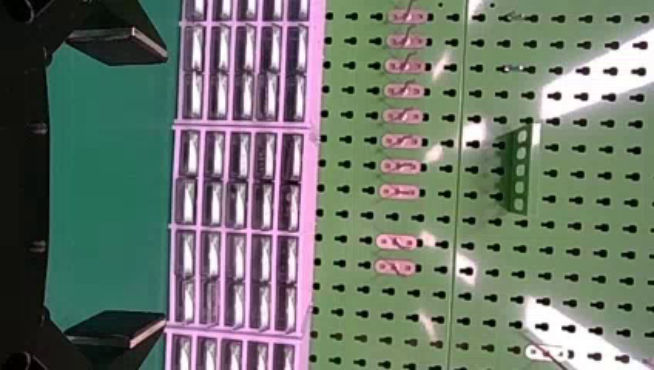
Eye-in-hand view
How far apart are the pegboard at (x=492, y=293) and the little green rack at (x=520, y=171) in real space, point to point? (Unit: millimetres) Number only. 240
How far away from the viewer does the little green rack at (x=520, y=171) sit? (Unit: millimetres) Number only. 599
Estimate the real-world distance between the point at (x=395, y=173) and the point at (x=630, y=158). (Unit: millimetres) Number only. 440
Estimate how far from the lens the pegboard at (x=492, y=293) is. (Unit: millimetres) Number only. 643
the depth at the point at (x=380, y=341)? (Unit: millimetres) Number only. 664
